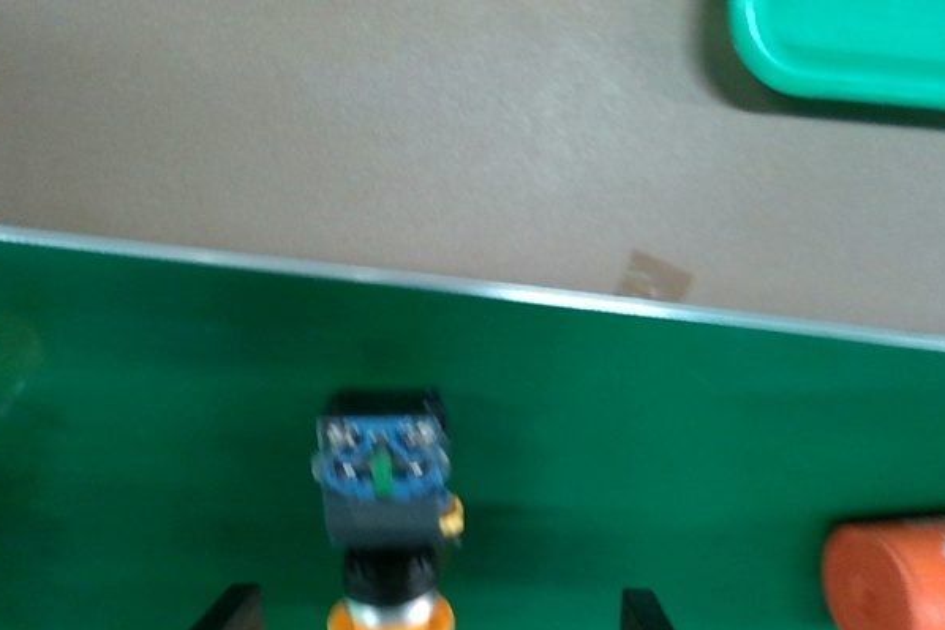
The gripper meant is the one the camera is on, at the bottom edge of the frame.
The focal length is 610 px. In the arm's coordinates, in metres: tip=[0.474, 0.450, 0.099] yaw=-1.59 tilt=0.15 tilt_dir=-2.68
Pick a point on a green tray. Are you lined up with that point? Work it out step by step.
Green tray: at (863, 48)
Spot straight below the gripper: (446, 585)
Error right in the image ≈ 0.168 m
Error up in the image ≈ 0.165 m
Image right, in the arm's axes = (cos(yaw), sin(yaw)) = (cos(-1.59), sin(-1.59)) = (-0.019, -1.000)
Image up, in the arm's axes = (-sin(yaw), cos(yaw)) = (1.000, -0.019)
Move = error right × image right + error up × image up = 0.168 × (-0.019, -1.000) + 0.165 × (1.000, -0.019) = (0.162, -0.171) m
Goal = tip + move = (0.474, 0.450) + (0.162, -0.171) = (0.636, 0.279) m
Distance to move = √(0.162² + (-0.171)²) = 0.236 m
Lined up (within 0.02 m)? 0.236 ≥ 0.02, so no
